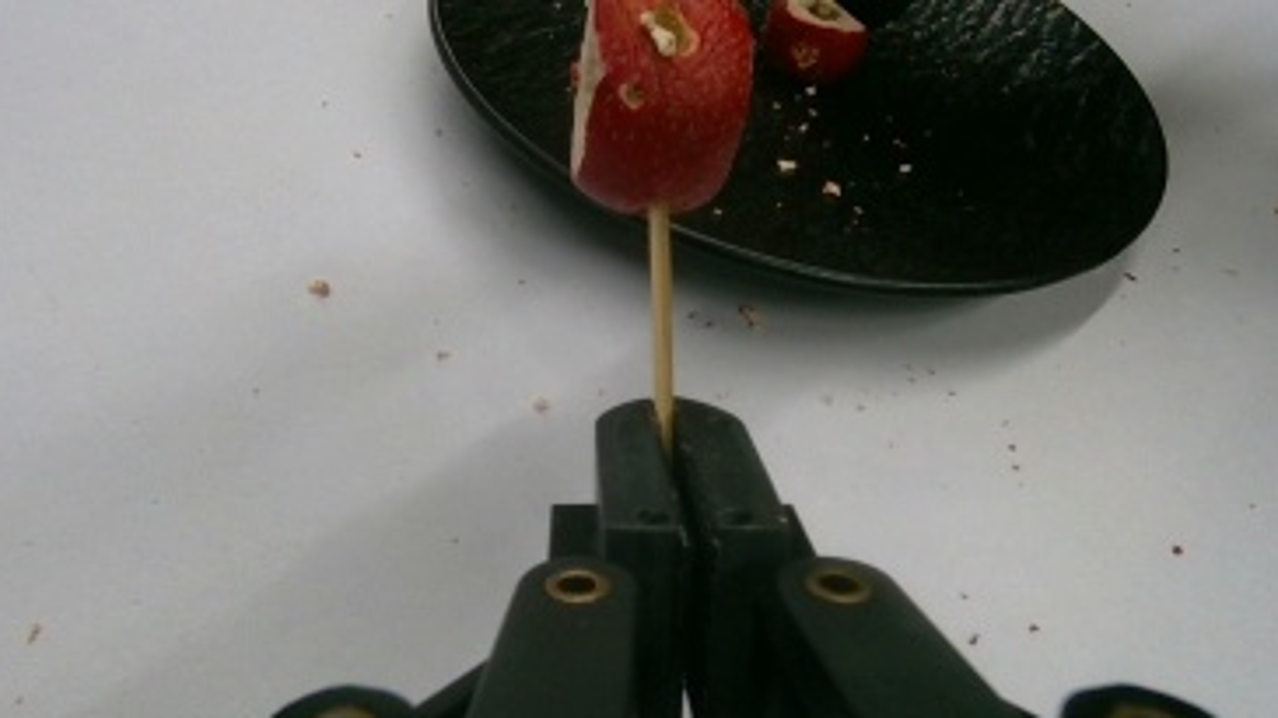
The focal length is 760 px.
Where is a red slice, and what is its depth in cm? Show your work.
Location: (663, 50)
Opposite edges: (575, 106), (747, 106)
Span in the image = 747 - 575 = 172 px
True span ~ 2.0 cm
Depth = focal length * true span / span in the image = 760 * 2.0 / 172 = 8.8 cm
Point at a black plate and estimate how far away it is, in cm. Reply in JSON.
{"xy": [985, 141], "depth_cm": 21.7}
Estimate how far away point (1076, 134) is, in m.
0.215
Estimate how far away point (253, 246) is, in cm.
17.1
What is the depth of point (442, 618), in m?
0.127
